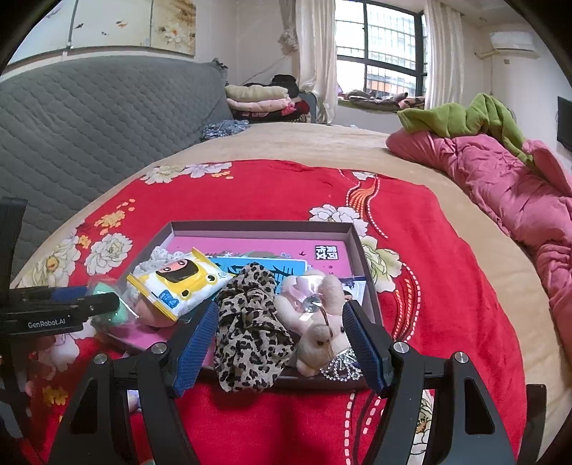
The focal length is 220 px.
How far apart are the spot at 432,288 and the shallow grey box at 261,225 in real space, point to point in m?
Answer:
0.263 meters
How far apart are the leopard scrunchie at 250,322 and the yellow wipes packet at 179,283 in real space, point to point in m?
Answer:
0.112 meters
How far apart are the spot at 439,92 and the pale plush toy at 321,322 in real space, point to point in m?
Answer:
3.126 meters
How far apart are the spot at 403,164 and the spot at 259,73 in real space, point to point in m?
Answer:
2.239 meters
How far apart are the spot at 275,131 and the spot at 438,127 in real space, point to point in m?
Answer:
0.866 meters
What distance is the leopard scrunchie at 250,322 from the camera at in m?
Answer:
0.142 meters
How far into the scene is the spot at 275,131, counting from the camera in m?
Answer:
1.150 meters
